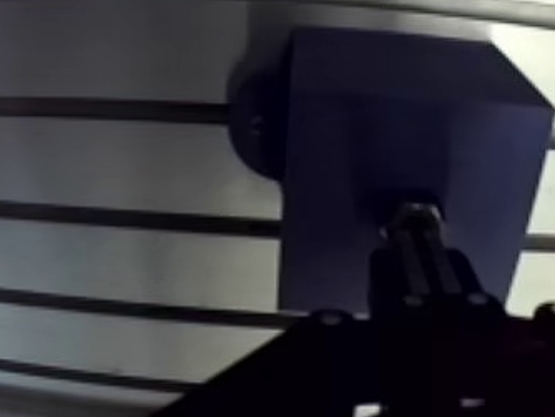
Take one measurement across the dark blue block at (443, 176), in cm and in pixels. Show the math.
Actual size ≈ 7.3 cm
Edge pixels: (287, 168), (537, 182)
Apparent size = sqrt((537 - 287)^2 + (182 - 168)^2) = 250 px
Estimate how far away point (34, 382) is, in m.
0.320
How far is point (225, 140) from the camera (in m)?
0.249
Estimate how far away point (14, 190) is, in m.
0.261
